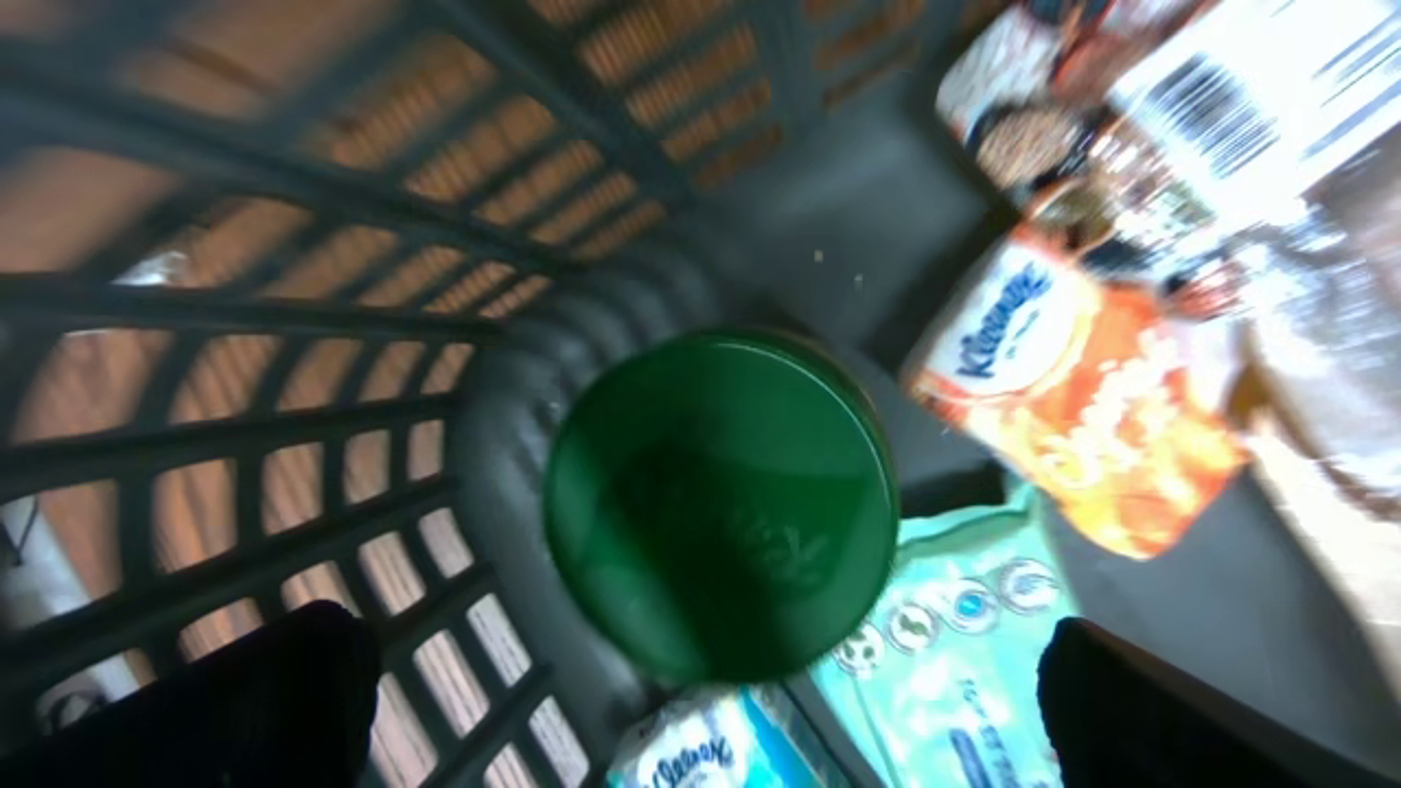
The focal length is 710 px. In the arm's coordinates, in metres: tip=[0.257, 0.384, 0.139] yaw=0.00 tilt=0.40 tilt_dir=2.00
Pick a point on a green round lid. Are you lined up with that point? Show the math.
Green round lid: at (723, 511)
Spot straight below the gripper: (730, 568)
Error right in the image ≈ -0.001 m
Error up in the image ≈ 0.010 m
Image right, in the arm's axes = (cos(yaw), sin(yaw)) = (cos(0.00), sin(0.00)) = (1.000, 0.000)
Image up, in the arm's axes = (-sin(yaw), cos(yaw)) = (0.000, 1.000)
Move = error right * image right + error up * image up = -0.001 * (1.000, 0.000) + 0.010 * (0.000, 1.000) = (-0.001, 0.010) m
New position = tip + move = (0.257, 0.384) + (-0.001, 0.010) = (0.256, 0.394) m
Length of the move = sqrt((-0.001)^2 + 0.010^2) = 0.010 m
Lined up (within 0.02 m)? 0.010 < 0.02, so yes
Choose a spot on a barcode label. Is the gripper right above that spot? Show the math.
Barcode label: at (1198, 99)
Spot straight below the gripper: (730, 568)
Error right in the image ≈ 0.087 m
Error up in the image ≈ 0.089 m
Image right, in the arm's axes = (cos(yaw), sin(yaw)) = (cos(0.00), sin(0.00)) = (1.000, 0.000)
Image up, in the arm's axes = (-sin(yaw), cos(yaw)) = (0.000, 1.000)
Move = error right * image right + error up * image up = 0.087 * (1.000, 0.000) + 0.089 * (0.000, 1.000) = (0.087, 0.089) m
New position = tip + move = (0.257, 0.384) + (0.087, 0.089) = (0.344, 0.473) m
Length of the move = sqrt(0.087^2 + 0.089^2) = 0.124 m
Lined up (within 0.02 m)? 0.124 >= 0.02, so no
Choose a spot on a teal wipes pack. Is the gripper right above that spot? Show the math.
Teal wipes pack: at (927, 681)
Spot straight below the gripper: (730, 568)
Error right in the image ≈ 0.044 m
Error up in the image ≈ -0.049 m
Image right, in the arm's axes = (cos(yaw), sin(yaw)) = (cos(0.00), sin(0.00)) = (1.000, 0.000)
Image up, in the arm's axes = (-sin(yaw), cos(yaw)) = (0.000, 1.000)
Move = error right * image right + error up * image up = 0.044 * (1.000, 0.000) + (-0.049) * (0.000, 1.000) = (0.044, -0.049) m
New position = tip + move = (0.257, 0.384) + (0.044, -0.049) = (0.301, 0.335) m
Length of the move = sqrt(0.044^2 + (-0.049)^2) = 0.066 m
Lined up (within 0.02 m)? 0.066 >= 0.02, so no
